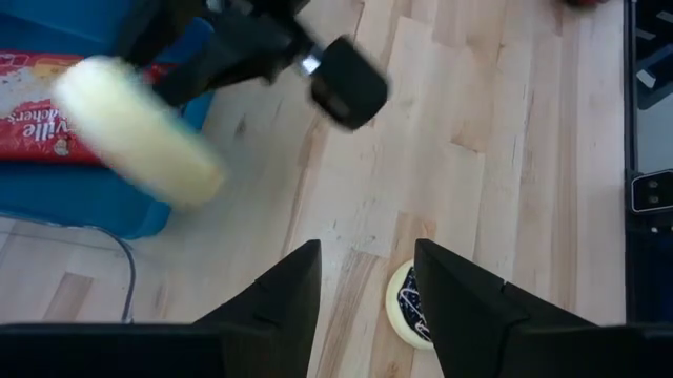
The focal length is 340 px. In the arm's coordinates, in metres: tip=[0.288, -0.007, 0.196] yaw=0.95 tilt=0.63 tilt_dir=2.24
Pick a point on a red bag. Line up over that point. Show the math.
Red bag: pixel (38, 140)
Where the gripper would land: (304, 270)
Error right in the image ≈ -0.217 m
Error up in the image ≈ 0.098 m
Image right, in the arm's axes = (cos(yaw), sin(yaw)) = (cos(0.95), sin(0.95)) = (0.582, 0.813)
Image up, in the arm's axes = (-sin(yaw), cos(yaw)) = (-0.813, 0.582)
Move = error right · image right + error up · image up = -0.217 · (0.582, 0.813) + 0.098 · (-0.813, 0.582) = (-0.206, -0.119) m
New position = tip + move = (0.288, -0.007) + (-0.206, -0.119) = (0.082, -0.126) m
Length of the move = √((-0.206)² + (-0.119)²) = 0.238 m
Lined up before the move (within 0.02 m)? 0.238 ≥ 0.02, so no
